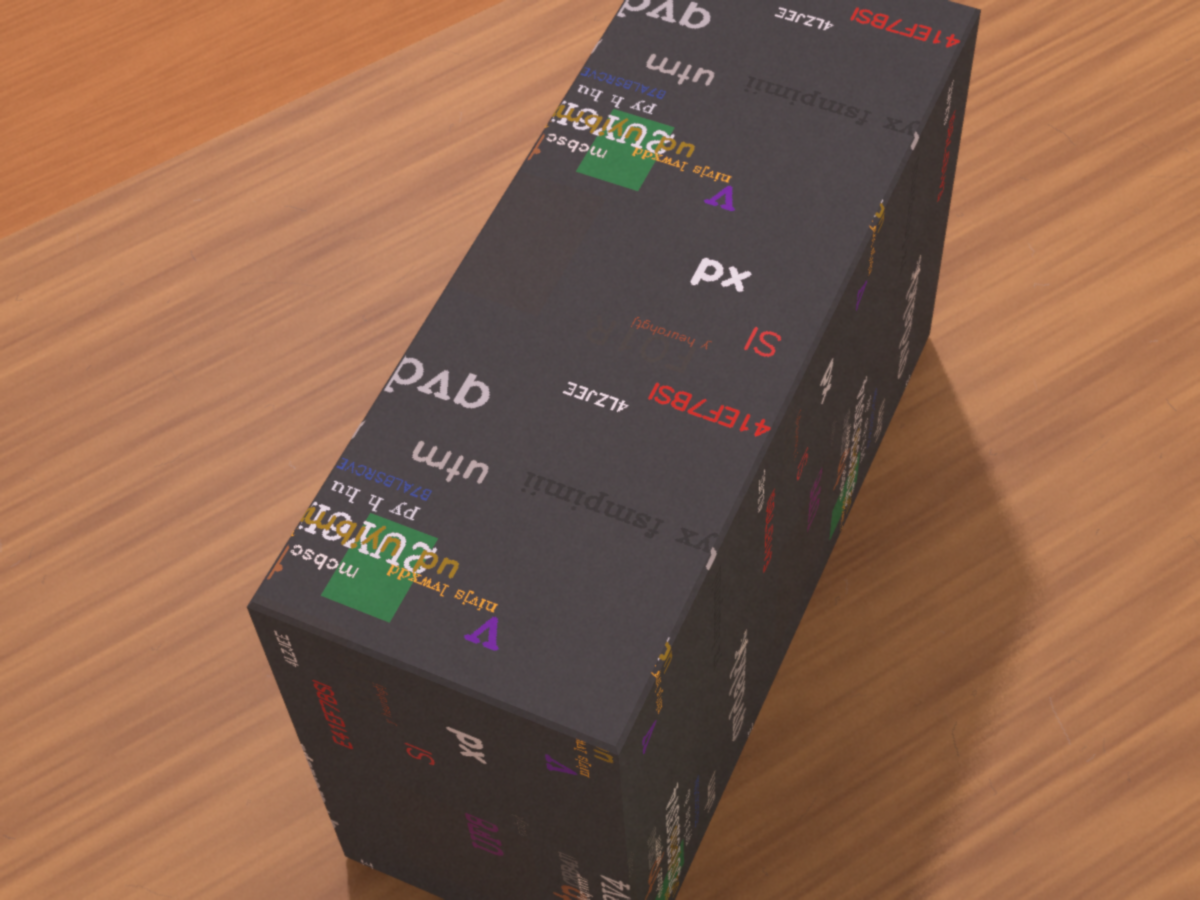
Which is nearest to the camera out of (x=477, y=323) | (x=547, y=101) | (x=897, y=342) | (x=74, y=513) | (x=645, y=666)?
(x=645, y=666)

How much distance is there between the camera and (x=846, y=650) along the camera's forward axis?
393mm

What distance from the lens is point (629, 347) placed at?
0.315 meters

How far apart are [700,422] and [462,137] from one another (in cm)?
18.8

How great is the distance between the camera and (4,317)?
450 mm

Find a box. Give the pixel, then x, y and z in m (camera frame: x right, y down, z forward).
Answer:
(623,449), at (0.004, 0.000, 0.304)

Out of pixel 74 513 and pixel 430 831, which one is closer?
pixel 430 831

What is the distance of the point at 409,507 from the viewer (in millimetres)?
300

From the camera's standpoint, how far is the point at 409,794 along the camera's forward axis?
32.9 centimetres

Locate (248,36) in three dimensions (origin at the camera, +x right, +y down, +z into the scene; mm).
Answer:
(-253, -298, 1424)

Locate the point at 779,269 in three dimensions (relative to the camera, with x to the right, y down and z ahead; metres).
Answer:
(0.029, -0.029, 0.323)

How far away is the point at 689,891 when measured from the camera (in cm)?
36.7

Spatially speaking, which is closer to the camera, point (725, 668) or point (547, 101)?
point (725, 668)

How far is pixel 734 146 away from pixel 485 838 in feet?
0.408

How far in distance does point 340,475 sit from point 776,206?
0.283ft

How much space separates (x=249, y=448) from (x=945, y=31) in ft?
0.568

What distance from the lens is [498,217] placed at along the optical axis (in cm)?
33.1

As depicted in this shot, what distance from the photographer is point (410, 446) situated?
0.306 m
